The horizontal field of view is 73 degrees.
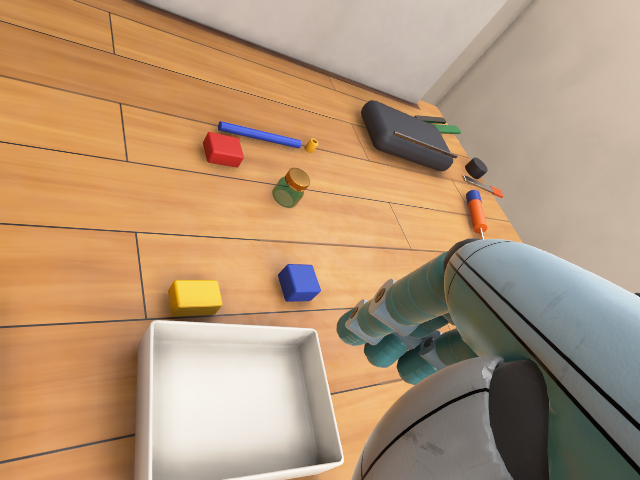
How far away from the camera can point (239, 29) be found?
1022 mm

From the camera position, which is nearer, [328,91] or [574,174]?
[328,91]

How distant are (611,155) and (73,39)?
2023mm

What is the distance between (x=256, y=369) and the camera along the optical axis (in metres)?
0.560

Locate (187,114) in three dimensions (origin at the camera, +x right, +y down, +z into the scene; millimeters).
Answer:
(-242, -229, 784)

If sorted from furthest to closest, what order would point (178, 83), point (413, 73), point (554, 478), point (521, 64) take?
point (521, 64) → point (413, 73) → point (178, 83) → point (554, 478)

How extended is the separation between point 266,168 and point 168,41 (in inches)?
13.76

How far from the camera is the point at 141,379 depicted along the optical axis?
459 millimetres

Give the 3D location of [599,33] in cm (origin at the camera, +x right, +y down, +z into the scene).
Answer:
(125.2, -92.5, 192.0)

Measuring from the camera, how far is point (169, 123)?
2.442ft

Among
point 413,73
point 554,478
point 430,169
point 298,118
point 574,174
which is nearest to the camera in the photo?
point 554,478

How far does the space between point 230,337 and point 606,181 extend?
193.3 cm

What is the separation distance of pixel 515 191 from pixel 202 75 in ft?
5.926

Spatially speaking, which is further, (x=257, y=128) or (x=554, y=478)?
(x=257, y=128)

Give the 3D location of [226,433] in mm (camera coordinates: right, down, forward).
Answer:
(-108, 223, 493)

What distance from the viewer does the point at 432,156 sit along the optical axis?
3.789 ft

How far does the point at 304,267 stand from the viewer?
2.203 ft

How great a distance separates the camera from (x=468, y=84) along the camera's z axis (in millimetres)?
2447

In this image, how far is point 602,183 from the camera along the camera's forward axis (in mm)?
1877

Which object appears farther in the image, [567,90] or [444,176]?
[567,90]

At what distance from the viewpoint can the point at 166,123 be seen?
740 mm

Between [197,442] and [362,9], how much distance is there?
103.3 centimetres

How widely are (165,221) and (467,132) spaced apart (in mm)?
2180
